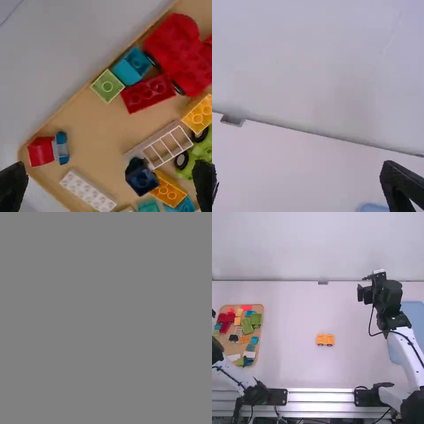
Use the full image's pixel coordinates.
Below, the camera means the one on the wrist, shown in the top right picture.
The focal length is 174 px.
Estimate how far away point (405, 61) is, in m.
0.338
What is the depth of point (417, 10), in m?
0.279
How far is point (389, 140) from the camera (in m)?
0.505
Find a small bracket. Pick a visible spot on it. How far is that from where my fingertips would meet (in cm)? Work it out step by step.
Where the fingertips would meet: at (299, 171), depth ≈ 9.5 cm
Small bracket: at (232, 120), depth ≈ 51.0 cm
Forward = object depth − fingertip depth = 51.0 − 9.5 = 41.5 cm
Right of the fingertips ≈ -19.5 cm
Down from the fingertips ≈ 0.3 cm
Distance = √(forward² + right² + down²) = √(41.5² + (-19.5)² + 0.3²) = 45.9 cm
